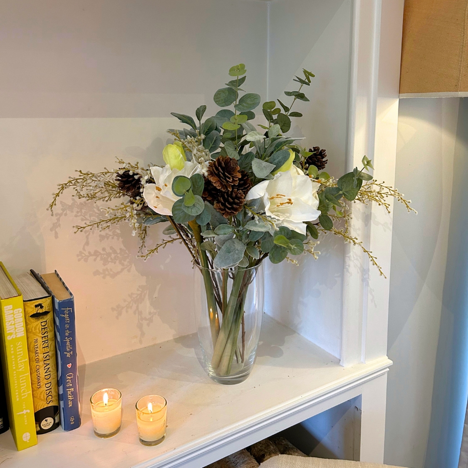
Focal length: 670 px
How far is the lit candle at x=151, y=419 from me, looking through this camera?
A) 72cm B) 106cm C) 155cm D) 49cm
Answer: B)
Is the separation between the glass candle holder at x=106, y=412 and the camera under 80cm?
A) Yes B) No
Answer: B)
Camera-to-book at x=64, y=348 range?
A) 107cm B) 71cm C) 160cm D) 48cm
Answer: A)
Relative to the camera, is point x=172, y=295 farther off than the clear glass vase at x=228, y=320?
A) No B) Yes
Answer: B)
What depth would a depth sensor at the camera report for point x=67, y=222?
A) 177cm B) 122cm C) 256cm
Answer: B)
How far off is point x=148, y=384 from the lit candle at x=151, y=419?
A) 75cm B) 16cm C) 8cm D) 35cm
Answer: B)
